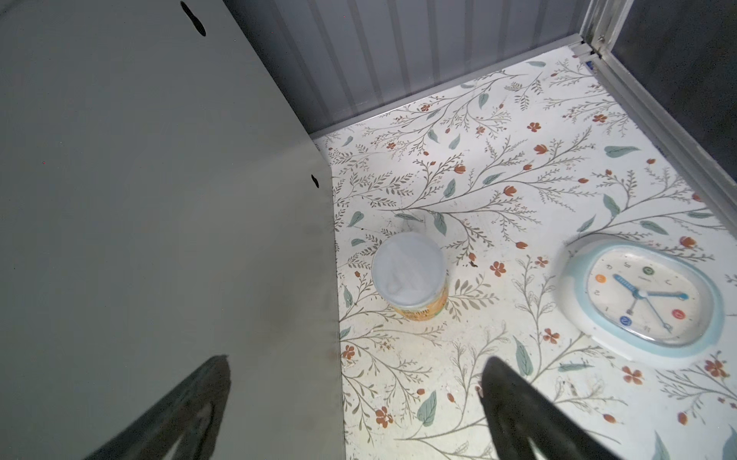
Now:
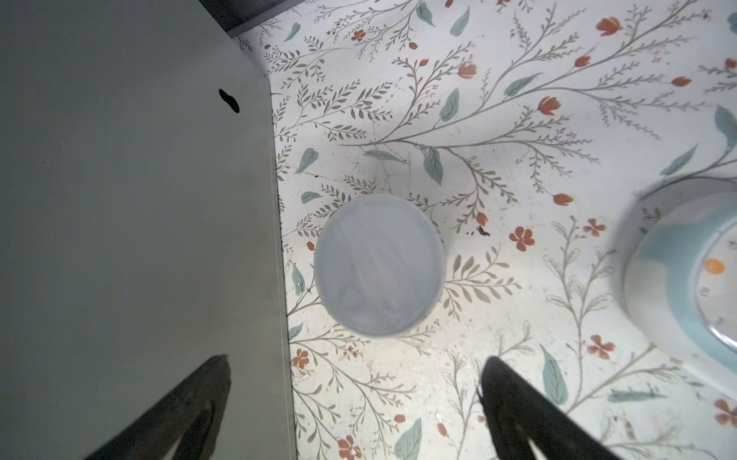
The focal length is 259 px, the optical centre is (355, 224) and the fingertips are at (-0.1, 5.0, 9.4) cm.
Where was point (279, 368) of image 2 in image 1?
[331, 359]
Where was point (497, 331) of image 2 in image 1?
[485, 327]
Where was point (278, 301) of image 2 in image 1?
[332, 312]
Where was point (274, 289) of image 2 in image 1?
[329, 304]
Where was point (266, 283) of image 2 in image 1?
[323, 301]
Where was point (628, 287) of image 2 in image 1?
[562, 297]
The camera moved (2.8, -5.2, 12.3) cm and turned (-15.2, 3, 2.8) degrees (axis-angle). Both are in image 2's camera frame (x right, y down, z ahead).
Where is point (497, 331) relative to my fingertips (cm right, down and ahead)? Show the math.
Match in image 1: (485, 327)
Lens distortion: small
With the camera's turn undone = (485, 327) rotated by (15.2, -3, -2.8) degrees = (464, 247)
Shift in y = 247 - 331 = -84 px
Pixels from centre = 247 - 224 = 23 px
Depth = (focal length × move down - pixels from centre × move ahead) / shift = (259 × (-5.2) - 23 × 12.3) / (-84) = (-1346.8 - 282.9) / (-84) = -1629.7 / (-84) = 19.4 cm
Right of the camera ≈ 10.7 cm
Down from the camera ≈ 7.5 cm
Offset = (right, down, depth) - fingertips = (10.7, 7.5, 19.4) - (-0.1, 5.0, 9.4) = (10.8, 2.5, 10.0) cm
Between the fingers? no
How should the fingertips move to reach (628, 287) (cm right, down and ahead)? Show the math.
Match in image 1: (562, 297)
Lens distortion: small
With the camera's turn undone = (562, 297) rotated by (15.2, -3, -2.8) degrees = (536, 216)
Shift in x = 536 - 628 = -92 px
Pixels from centre = 536 - 355 = 181 px
Depth = (focal length × move right - pixels from centre × move ahead) / shift = (259 × 2.8 - 181 × 12.3) / (-92) = (725.2 - 2226.3) / (-92) = -1501.1 / (-92) = 16.3 cm
Right of the camera ≈ 17.3 cm
Down from the camera ≈ 3.8 cm
Offset = (right, down, depth) - fingertips = (17.3, 3.8, 16.3) - (-0.1, 5.0, 9.4) = (17.4, -1.2, 6.9) cm
Between the fingers? no
